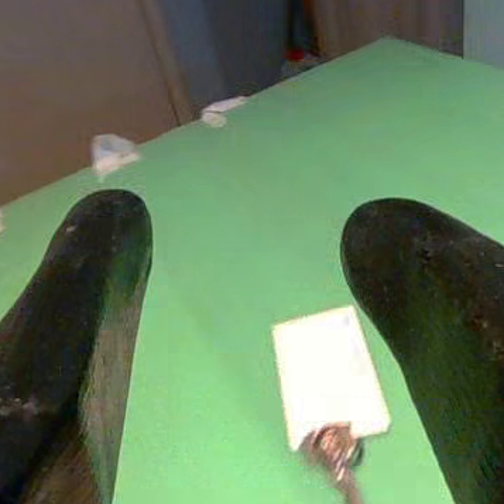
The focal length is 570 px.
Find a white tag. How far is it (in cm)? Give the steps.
Position in the image: (328, 374)
Edge pixels: (281, 386), (373, 368)
Size in the image = √((373 − 281)² + (386 − 368)²) = 94 px
Physical size ≈ 5.3 cm
Distance = focal length × physical size / size in the image = 570 × 5.3 / 94 = 32.1 cm
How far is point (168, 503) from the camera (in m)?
0.290
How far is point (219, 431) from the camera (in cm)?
31.7
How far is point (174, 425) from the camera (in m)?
0.326
